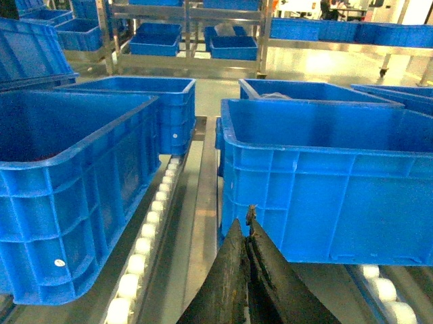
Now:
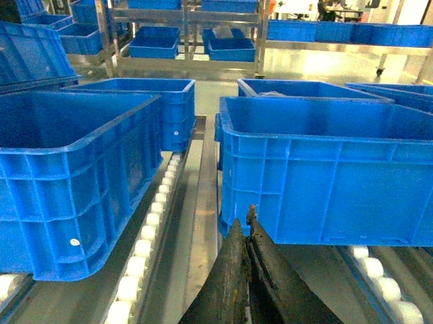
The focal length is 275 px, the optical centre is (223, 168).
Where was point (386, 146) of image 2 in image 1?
[403, 160]
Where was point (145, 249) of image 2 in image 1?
[139, 265]
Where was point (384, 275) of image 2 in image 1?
[397, 299]
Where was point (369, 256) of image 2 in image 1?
[380, 276]
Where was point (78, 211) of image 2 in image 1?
[64, 229]
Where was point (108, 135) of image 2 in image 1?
[99, 143]
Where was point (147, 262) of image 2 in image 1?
[141, 280]
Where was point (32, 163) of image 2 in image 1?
[9, 178]
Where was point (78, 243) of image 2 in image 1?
[63, 264]
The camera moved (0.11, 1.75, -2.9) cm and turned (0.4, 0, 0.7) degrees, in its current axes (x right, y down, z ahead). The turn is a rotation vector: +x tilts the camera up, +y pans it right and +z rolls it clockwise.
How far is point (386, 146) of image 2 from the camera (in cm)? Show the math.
In image 1: (403, 160)
Lens distortion: small
Without the rotation = (403, 160) rotated by (-0.4, 0, -0.7) degrees = (403, 160)
Shift in x = 403 - 386 = 17 px
Pixels from centre = 403 - 223 = 180 px
Depth = (focal length * move right - pixels from centre * move ahead) / shift = (275 * 0.11 - 180 * (-2.9)) / 17 = (30.25 - (-522)) / 17 = 552.25 / 17 = 32.5 cm
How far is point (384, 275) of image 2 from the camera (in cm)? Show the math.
In image 1: (397, 299)
Lens distortion: small
Without the rotation = (397, 299) rotated by (-0.4, 0, -0.7) degrees = (399, 299)
Shift in y = 299 - 275 = 24 px
Pixels from centre = 299 - 168 = 131 px
Depth = (focal length * move down - pixels from centre * move ahead) / shift = (275 * 1.75 - 131 * (-2.9)) / 24 = (481.25 - (-379.9)) / 24 = 861.15 / 24 = 35.9 cm
